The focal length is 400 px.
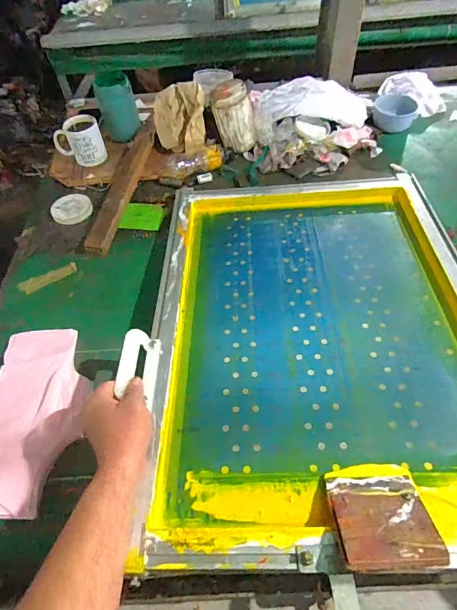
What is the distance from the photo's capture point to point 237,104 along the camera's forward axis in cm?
96.6

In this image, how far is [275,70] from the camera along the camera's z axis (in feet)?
5.692

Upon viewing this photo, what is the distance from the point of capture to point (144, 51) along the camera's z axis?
5.460 ft

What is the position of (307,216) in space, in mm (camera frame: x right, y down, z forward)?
(173, -195, 883)

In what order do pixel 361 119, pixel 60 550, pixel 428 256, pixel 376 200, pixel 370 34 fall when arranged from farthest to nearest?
pixel 370 34 > pixel 361 119 > pixel 376 200 > pixel 428 256 > pixel 60 550

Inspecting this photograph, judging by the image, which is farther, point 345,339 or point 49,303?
point 49,303

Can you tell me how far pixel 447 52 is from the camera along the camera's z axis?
1.740 metres

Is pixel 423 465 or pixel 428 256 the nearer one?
pixel 423 465

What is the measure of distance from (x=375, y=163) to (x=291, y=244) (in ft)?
1.302

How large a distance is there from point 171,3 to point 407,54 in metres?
1.101

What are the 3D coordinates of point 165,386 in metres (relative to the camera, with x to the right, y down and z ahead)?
(-0.092, 0.119, 0.588)

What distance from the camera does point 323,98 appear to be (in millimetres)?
1069

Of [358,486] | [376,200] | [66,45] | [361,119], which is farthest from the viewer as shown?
[66,45]

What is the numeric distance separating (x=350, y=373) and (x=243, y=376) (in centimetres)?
16.2

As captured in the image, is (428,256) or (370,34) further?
(370,34)

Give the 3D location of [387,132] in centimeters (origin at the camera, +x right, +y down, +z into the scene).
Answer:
(43.4, -47.0, 109.4)

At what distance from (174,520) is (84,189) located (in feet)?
2.717

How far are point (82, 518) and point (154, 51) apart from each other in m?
1.796

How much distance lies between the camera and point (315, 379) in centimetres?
59.8

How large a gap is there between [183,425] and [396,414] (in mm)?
298

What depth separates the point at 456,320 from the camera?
643 millimetres

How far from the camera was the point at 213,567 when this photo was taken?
0.430m

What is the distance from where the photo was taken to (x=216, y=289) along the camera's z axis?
74.1cm
